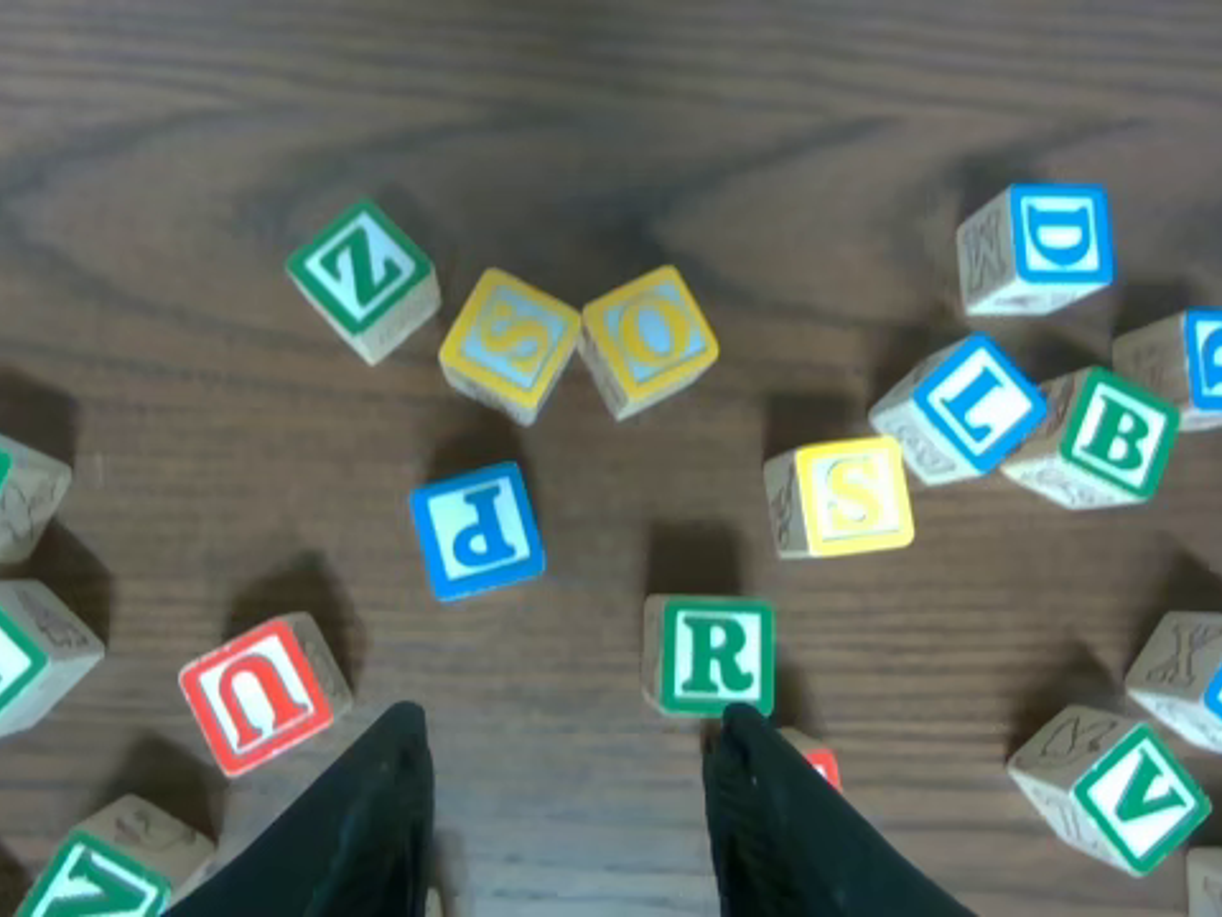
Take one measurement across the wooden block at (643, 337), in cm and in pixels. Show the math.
Real span ≈ 3.2 cm
Edges: (619, 288), (671, 392)
Span in the image = √((671 - 619)² + (392 - 288)²) = 116 px
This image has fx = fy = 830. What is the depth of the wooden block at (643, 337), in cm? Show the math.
Distance from the camera = focal length × real span / span in the image = 830 × 3.2 / 116 = 22.9 cm
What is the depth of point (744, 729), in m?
0.085
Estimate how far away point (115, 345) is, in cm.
24.6
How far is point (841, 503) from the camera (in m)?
0.223
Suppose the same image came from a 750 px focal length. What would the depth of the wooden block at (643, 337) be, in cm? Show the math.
Distance from the camera = focal length × real span / span in the image = 750 × 3.2 / 116 = 20.7 cm
